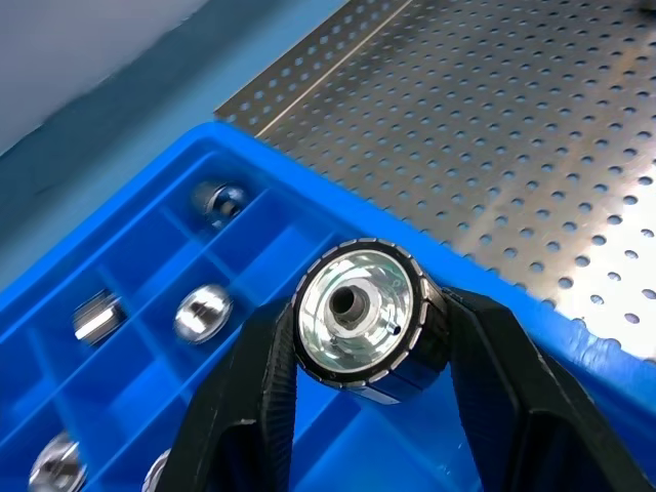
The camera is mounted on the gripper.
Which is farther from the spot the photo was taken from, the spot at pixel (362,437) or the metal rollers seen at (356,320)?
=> the spot at pixel (362,437)
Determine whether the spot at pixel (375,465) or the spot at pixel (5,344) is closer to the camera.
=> the spot at pixel (375,465)
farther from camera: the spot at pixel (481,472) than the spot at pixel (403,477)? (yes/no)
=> no
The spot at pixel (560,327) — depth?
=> 13.2 centimetres
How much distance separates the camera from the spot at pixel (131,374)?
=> 22.3 centimetres
